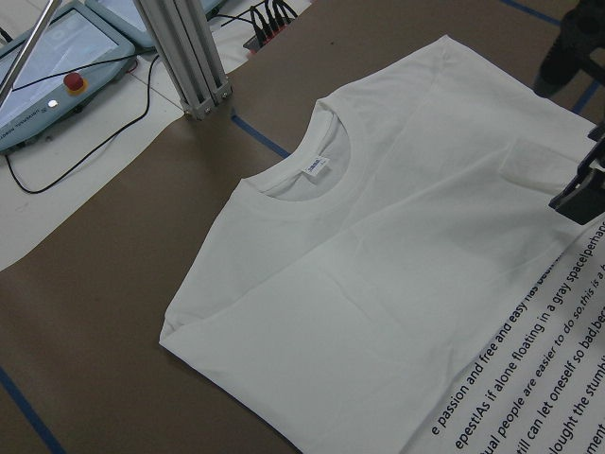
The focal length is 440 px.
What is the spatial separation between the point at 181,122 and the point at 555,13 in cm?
54.2

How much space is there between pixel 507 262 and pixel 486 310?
59mm

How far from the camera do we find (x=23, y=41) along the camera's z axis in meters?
0.815

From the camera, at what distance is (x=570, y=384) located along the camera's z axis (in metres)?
0.407

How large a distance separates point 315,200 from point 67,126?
1.644ft

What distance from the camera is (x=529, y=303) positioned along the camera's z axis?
0.443 meters

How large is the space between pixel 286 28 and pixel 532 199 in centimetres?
42.1

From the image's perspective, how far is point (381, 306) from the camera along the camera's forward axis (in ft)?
1.493

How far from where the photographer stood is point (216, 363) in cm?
44.8

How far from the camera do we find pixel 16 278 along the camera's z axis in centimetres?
51.7

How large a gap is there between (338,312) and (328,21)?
0.444 meters

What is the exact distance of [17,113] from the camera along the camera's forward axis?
2.415 ft

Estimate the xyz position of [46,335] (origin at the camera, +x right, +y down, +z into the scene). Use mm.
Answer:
(-282, 116, 483)

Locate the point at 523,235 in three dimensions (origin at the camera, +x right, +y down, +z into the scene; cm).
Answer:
(23.7, 0.6, 47.3)

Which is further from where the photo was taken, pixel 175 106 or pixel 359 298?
pixel 175 106

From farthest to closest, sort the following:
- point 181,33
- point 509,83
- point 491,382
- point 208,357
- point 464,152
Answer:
1. point 509,83
2. point 464,152
3. point 181,33
4. point 208,357
5. point 491,382

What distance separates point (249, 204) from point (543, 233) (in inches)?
12.96

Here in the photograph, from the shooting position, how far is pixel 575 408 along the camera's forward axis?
1.305ft

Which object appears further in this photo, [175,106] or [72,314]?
[175,106]

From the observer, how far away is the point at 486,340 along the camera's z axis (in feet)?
1.411

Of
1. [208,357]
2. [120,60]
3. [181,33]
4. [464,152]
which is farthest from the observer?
[120,60]

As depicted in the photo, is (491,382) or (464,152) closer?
(491,382)

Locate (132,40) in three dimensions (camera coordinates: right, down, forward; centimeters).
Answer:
(-31.0, -34.5, 80.0)
